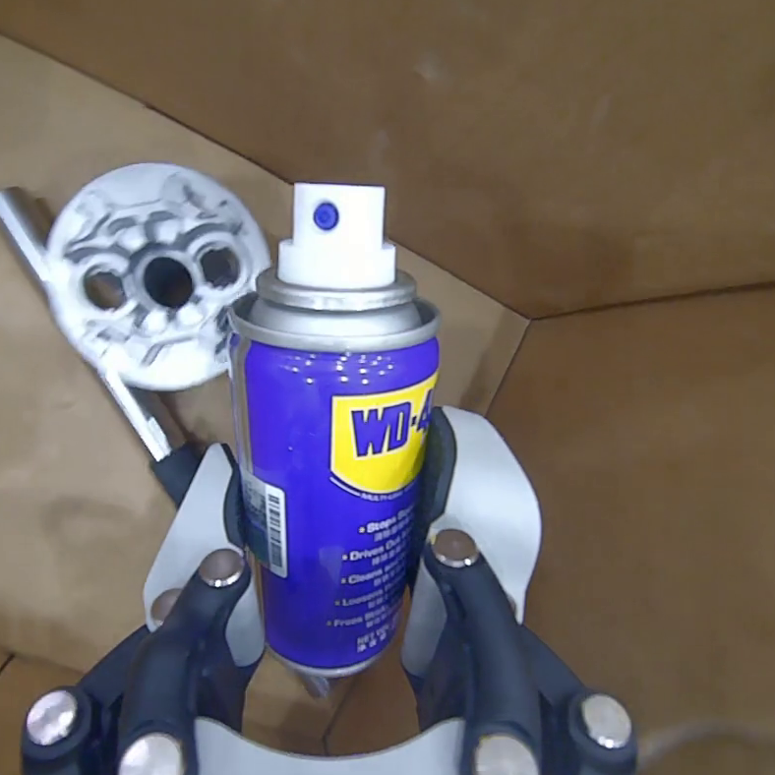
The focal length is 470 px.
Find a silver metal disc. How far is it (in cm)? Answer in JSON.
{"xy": [152, 275], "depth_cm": 13.1}
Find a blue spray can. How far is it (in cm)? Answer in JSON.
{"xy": [334, 398], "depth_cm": 8.6}
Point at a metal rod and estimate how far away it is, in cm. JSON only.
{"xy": [18, 228], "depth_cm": 15.2}
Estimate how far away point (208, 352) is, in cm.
13.6
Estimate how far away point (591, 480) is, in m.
0.138
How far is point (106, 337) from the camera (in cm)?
13.1
